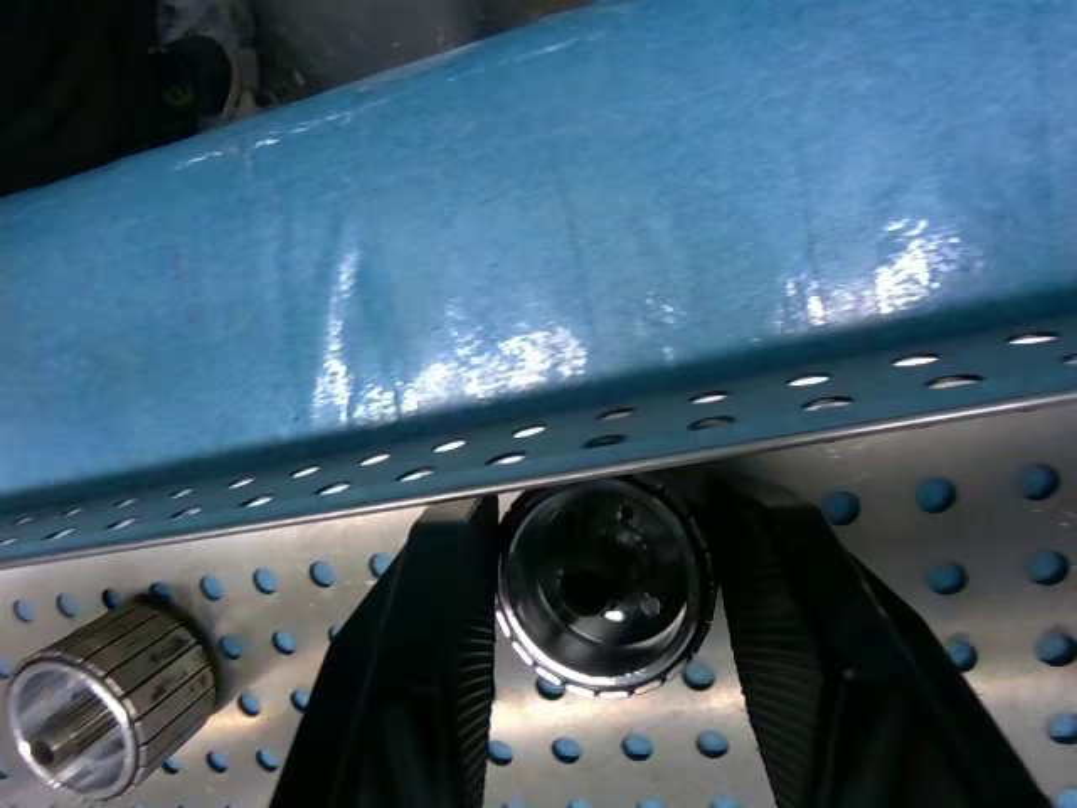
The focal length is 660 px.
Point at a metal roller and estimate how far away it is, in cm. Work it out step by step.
Position in the image: (113, 697)
Opposite edges: (74, 633), (153, 770)
Apparent size = sqrt((153 - 74)^2 + (770 - 633)^2) = 158 px
Actual size: about 3.3 cm
Depth = focal length * actual size / apparent size = 660 * 3.3 / 158 = 13.8 cm
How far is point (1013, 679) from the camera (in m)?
0.112
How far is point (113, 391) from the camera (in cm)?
15.6
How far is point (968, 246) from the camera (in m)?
0.110
